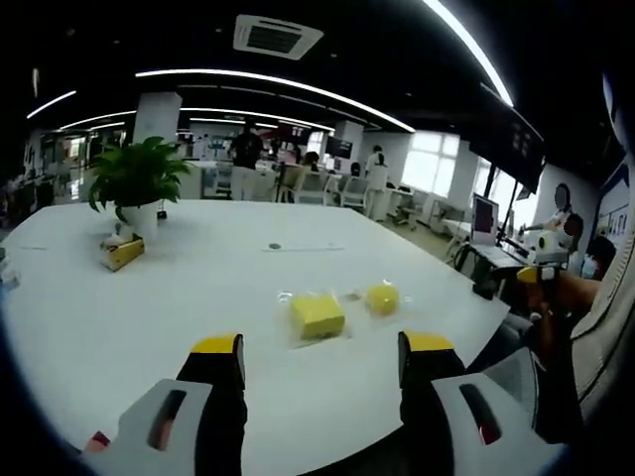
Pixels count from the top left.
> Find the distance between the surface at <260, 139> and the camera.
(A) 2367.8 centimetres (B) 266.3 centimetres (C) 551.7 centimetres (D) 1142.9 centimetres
B
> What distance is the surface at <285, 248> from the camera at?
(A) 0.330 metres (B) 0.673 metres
B
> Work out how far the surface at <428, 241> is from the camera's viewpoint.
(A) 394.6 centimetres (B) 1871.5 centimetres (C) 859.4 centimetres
A
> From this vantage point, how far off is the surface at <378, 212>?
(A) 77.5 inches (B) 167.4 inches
B
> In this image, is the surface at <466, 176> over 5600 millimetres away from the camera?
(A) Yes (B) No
B
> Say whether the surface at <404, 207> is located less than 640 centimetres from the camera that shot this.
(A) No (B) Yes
B
